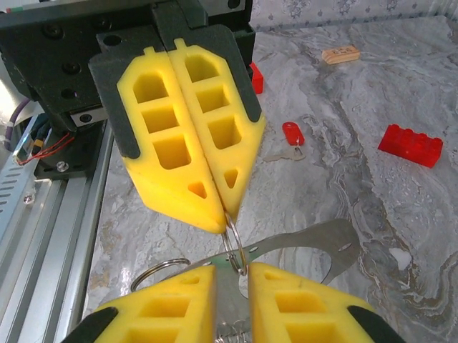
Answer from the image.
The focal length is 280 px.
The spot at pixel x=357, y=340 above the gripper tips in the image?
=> No
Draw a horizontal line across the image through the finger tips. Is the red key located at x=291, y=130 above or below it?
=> Above
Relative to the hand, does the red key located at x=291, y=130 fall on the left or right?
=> Right
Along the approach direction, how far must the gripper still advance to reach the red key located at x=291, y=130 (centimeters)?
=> 29.9 cm
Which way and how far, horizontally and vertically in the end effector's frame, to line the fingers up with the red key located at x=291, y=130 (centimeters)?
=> Right 8.4 cm and down 3.9 cm
